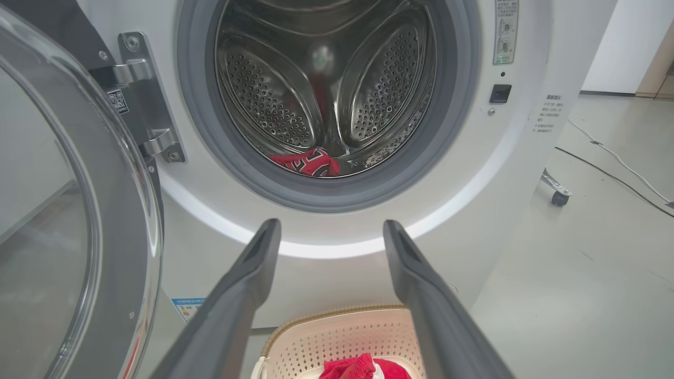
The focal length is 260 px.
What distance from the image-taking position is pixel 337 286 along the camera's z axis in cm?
44.1

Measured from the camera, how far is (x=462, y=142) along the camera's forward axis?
0.329m

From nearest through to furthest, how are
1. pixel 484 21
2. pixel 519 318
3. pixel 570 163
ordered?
pixel 484 21 < pixel 519 318 < pixel 570 163

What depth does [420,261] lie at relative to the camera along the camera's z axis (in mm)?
85

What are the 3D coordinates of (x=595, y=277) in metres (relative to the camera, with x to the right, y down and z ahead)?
(0.654, 0.238, 0.629)

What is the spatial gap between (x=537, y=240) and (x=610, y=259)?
18.4cm

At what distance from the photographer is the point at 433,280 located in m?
0.078

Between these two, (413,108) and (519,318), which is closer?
(413,108)

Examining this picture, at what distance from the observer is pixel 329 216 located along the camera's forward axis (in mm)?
382

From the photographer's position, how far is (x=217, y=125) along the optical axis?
11.73 inches

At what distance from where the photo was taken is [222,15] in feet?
0.857

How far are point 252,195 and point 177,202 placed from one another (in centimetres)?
9.3

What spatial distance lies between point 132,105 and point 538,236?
97.6cm

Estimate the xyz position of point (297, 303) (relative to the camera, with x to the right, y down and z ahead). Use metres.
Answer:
(-0.070, 0.215, 0.462)

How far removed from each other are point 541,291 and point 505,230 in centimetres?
35.0

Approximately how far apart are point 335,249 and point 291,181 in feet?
0.415

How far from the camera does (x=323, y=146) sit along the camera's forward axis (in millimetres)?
395

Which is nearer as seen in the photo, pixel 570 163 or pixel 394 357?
pixel 394 357

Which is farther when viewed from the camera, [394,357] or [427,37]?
[394,357]

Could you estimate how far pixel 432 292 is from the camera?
0.075 m

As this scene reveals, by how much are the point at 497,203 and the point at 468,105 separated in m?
0.154

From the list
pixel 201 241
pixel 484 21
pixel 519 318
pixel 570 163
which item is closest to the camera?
pixel 484 21

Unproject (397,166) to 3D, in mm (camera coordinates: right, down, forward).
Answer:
(84, -24, 360)
